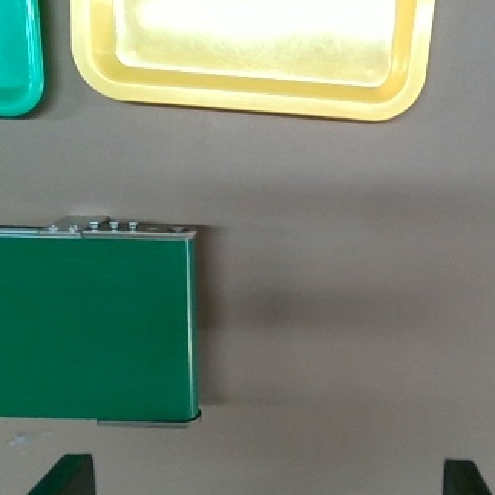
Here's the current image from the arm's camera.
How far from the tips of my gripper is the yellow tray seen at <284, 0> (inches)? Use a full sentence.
Measured at the fingertips, my distance to the yellow tray seen at <284, 0> is 15.2in.

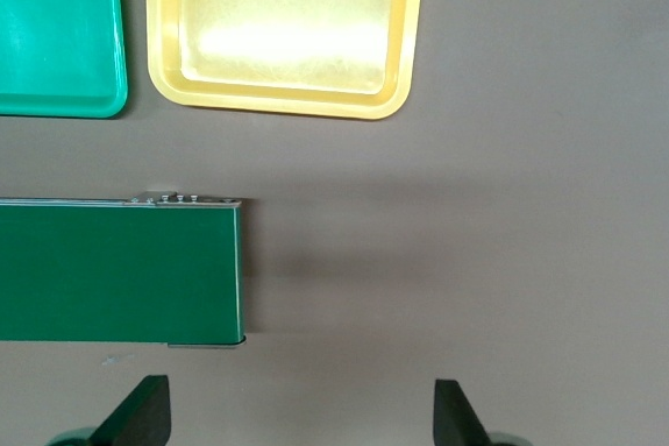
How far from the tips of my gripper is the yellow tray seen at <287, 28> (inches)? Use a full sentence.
Measured at the fingertips, my distance to the yellow tray seen at <287, 28> is 15.8in.

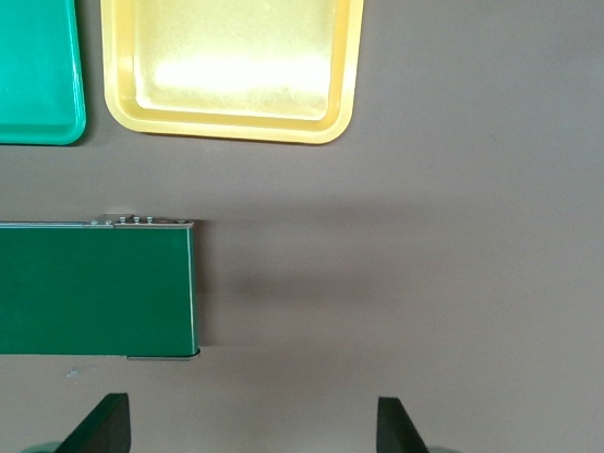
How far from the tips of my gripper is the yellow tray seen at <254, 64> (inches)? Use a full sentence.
Measured at the fingertips, my distance to the yellow tray seen at <254, 64> is 15.8in.

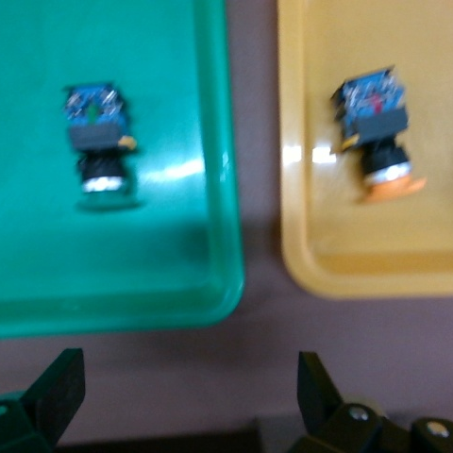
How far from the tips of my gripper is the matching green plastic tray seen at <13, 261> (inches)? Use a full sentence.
Measured at the fingertips, my distance to the matching green plastic tray seen at <13, 261> is 6.8in.

